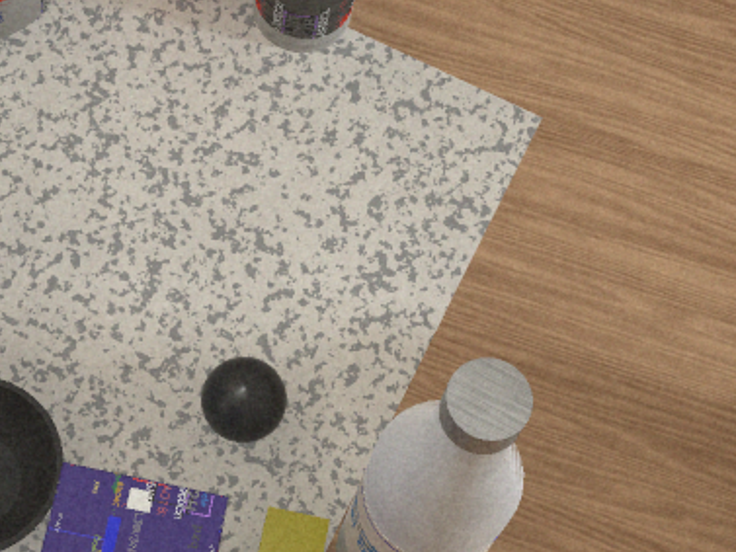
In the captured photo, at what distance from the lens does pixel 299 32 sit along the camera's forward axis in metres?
0.93

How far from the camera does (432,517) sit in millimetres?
707

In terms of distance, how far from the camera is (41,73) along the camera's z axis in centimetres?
92.8

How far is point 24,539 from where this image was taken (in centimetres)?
83.9
